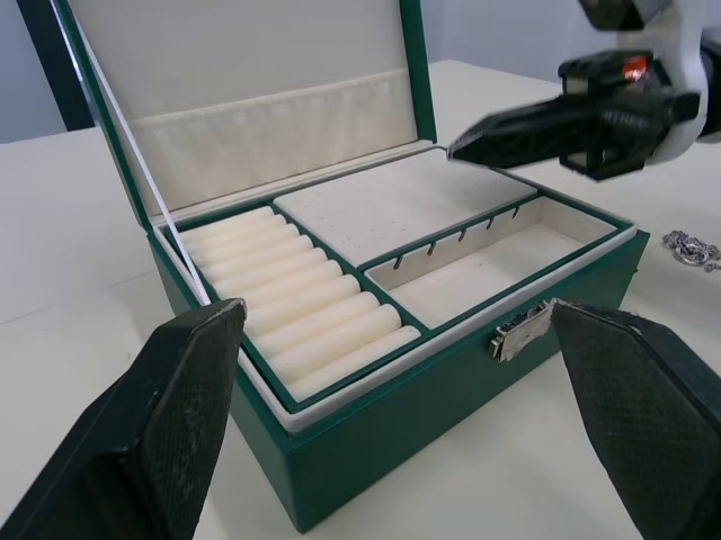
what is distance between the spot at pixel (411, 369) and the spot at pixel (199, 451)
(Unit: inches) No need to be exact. 4 inches
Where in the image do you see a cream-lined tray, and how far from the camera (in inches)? (383, 207), 10 inches
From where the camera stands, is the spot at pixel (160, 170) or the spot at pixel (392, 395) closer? The spot at pixel (392, 395)
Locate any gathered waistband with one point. I can't tell, because I don't see any gathered waistband.
